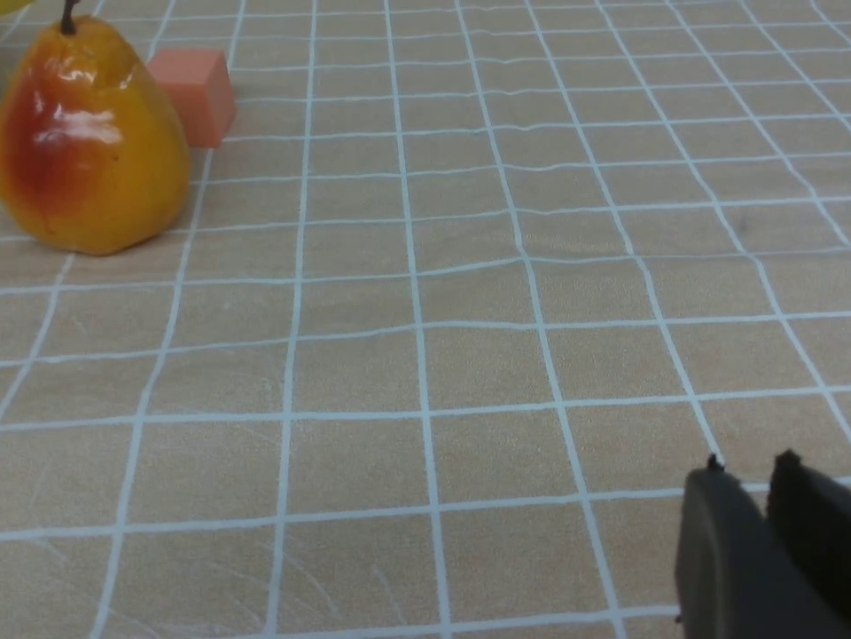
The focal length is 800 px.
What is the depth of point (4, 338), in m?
0.309
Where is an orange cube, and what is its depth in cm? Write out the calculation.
Pixel: (194, 94)
Endpoints: (178, 49), (226, 134)
Apparent size = √((226 − 178)² + (134 − 49)²) = 98 px
Actual size ≈ 4.8 cm
Distance from the camera = focal length × actual size ÷ apparent size = 800 × 4.8 ÷ 98 = 39.2 cm
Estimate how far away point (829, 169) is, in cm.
40.2
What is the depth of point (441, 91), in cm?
46.3
